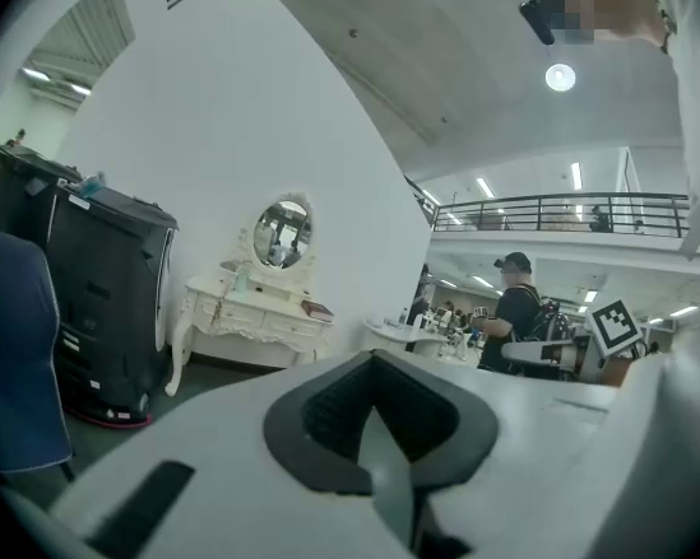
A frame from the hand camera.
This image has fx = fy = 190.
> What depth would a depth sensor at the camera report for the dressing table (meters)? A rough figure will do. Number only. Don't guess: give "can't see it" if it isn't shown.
1.2
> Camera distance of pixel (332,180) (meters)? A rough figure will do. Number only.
1.7
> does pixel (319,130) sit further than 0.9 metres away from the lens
Yep.
